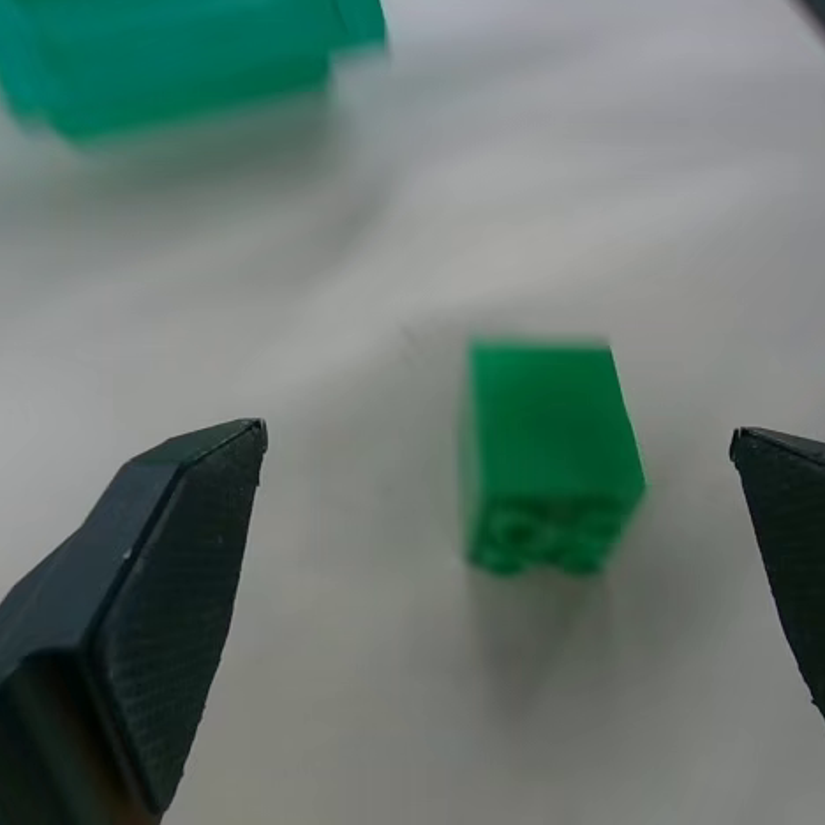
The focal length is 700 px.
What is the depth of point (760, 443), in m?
0.096
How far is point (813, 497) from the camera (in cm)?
8.2
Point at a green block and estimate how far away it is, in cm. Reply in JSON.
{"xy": [549, 452], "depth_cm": 12.9}
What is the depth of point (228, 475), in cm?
8.5
